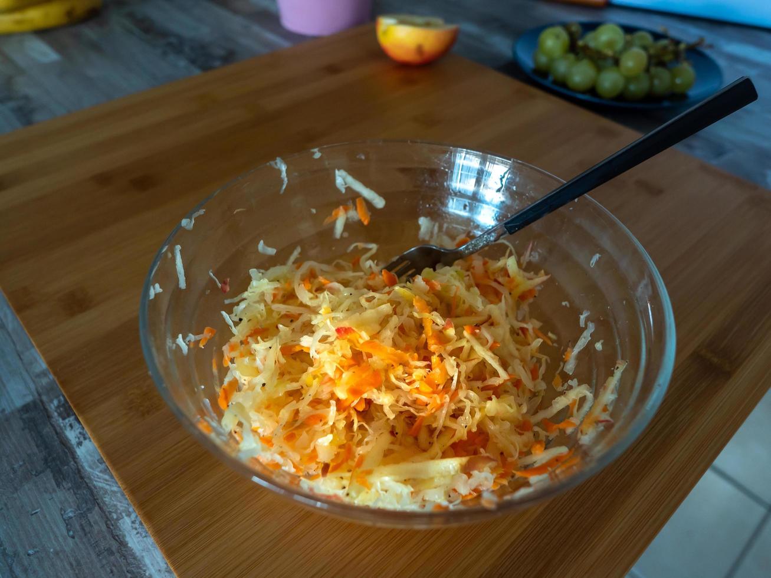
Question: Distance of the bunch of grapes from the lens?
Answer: 61.1 centimeters

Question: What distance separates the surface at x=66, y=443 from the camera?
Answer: 38.5 centimeters

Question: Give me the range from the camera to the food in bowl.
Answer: 32.0 centimeters

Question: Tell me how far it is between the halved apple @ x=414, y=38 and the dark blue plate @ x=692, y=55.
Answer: 28.8 centimeters

